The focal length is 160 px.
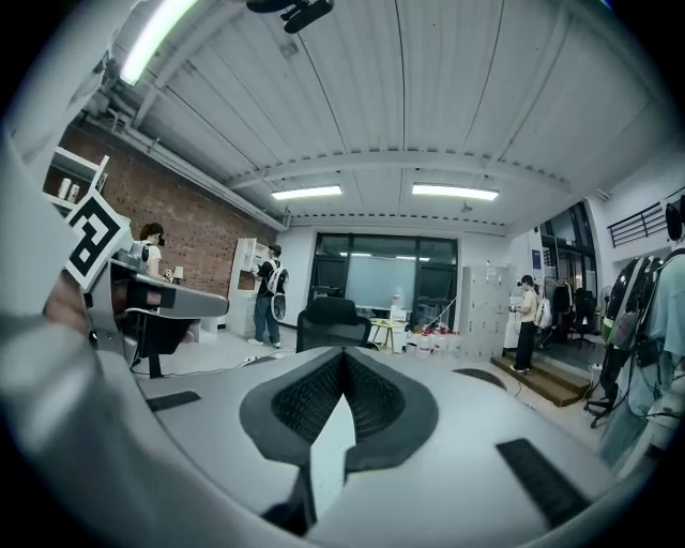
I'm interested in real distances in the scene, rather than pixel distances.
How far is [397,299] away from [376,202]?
1940 mm

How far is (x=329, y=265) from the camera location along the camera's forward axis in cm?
414.2

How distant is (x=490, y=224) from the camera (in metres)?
2.80

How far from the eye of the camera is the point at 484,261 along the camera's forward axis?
2808mm

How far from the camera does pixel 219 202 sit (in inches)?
100.75

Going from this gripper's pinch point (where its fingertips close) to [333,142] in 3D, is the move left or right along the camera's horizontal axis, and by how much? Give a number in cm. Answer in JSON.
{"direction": "left", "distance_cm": 12.9}

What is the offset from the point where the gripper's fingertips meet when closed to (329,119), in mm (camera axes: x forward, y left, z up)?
(1294, 158, 1667)

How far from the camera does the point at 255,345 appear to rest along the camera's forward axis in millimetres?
2343

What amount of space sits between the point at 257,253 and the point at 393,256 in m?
3.14

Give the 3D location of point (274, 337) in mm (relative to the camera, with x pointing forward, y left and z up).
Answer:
(2443, 1154, -1167)

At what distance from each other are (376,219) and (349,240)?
87.5 centimetres

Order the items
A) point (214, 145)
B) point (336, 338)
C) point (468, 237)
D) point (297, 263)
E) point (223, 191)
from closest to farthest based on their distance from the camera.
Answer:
point (336, 338), point (214, 145), point (223, 191), point (468, 237), point (297, 263)

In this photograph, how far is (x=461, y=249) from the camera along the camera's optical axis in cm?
301.9

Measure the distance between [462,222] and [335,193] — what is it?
2.82 metres

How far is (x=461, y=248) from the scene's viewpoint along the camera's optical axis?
3.02 metres

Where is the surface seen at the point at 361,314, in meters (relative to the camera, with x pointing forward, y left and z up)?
(3.689, -0.397, -1.094)

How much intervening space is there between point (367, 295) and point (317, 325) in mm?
2793

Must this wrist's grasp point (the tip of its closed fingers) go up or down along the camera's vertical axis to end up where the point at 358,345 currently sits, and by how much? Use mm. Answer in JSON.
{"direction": "down", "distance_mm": 449}

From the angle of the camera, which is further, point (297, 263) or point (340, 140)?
point (297, 263)

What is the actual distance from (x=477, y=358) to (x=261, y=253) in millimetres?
4965

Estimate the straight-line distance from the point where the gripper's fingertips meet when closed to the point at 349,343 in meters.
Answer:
0.99

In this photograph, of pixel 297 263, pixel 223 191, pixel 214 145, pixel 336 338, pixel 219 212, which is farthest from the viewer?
pixel 297 263

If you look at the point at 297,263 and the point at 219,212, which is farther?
the point at 297,263

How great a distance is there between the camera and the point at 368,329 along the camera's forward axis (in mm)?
1031

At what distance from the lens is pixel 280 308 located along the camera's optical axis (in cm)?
254.7

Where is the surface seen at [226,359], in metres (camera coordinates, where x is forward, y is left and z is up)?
(1.675, 1.537, -1.199)

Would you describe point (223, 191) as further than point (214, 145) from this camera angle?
Yes
